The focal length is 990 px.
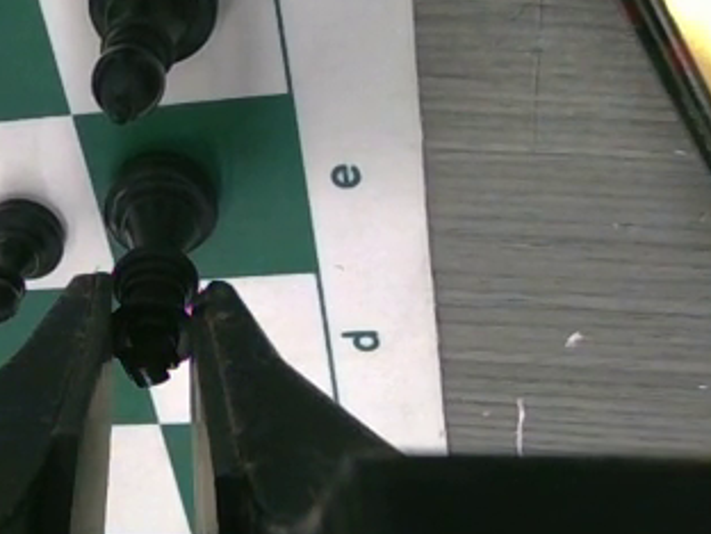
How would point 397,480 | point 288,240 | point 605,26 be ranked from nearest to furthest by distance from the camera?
point 397,480 < point 605,26 < point 288,240

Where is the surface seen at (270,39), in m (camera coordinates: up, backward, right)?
(0.035, -0.152, -0.013)

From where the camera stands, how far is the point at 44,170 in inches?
6.51

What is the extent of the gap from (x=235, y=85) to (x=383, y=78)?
2.3 centimetres

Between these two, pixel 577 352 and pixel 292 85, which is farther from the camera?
pixel 577 352

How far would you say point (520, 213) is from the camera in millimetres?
175

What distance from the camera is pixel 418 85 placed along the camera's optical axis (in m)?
0.16

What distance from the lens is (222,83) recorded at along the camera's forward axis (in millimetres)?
156

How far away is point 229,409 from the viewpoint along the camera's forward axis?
93mm

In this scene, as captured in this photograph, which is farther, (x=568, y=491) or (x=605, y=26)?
(x=605, y=26)

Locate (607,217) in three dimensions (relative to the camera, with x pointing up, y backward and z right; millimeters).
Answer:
(9, -175, 41)

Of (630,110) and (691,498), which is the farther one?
(630,110)

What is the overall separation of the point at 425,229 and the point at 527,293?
0.02m

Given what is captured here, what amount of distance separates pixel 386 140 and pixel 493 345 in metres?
0.05

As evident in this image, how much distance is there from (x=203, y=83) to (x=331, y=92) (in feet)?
0.07

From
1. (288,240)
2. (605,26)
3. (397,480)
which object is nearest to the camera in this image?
(397,480)

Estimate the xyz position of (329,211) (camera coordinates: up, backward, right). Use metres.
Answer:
(0.010, -0.172, -0.005)

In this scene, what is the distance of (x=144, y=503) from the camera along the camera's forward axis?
22.1cm

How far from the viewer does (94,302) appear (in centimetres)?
12.7

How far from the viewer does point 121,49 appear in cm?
13.3

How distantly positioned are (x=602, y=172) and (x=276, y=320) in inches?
2.47

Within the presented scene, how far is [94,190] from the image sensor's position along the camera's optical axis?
0.552 ft

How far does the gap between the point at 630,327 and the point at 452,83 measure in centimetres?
6.0
